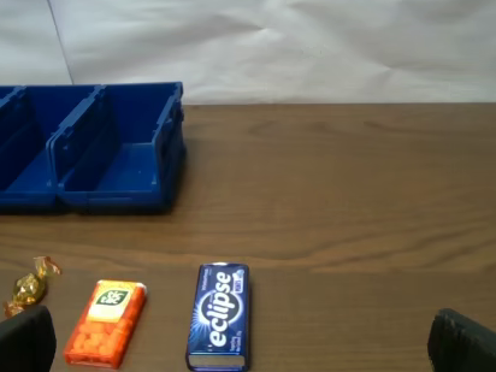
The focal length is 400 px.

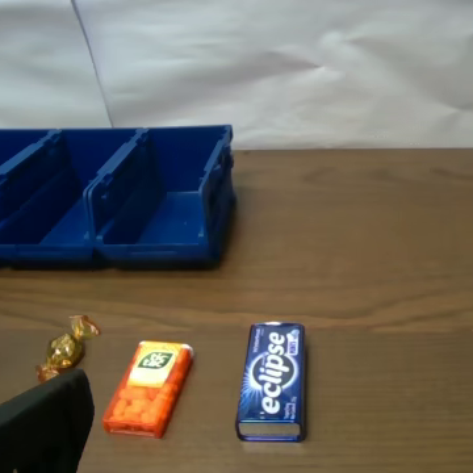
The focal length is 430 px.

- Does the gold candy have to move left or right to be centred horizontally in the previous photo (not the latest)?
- Right.
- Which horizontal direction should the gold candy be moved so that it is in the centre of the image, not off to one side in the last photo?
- Right.
